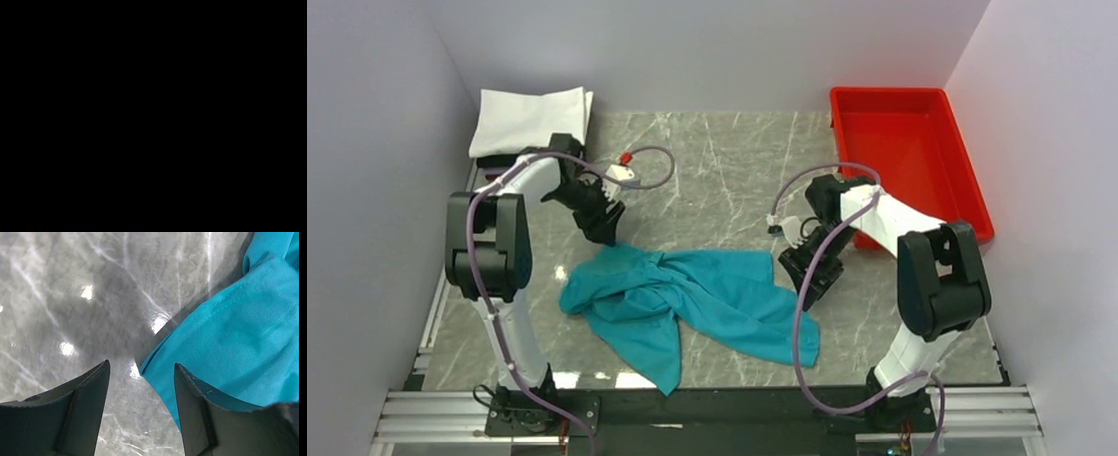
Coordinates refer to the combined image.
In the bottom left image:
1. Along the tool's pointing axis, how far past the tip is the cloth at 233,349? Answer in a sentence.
The forward distance from the fingertips along the gripper's pointing direction to the cloth at 233,349 is 1.6 cm.
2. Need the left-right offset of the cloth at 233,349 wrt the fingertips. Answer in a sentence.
With respect to the gripper tips, the lateral displacement of the cloth at 233,349 is 7.8 cm right.
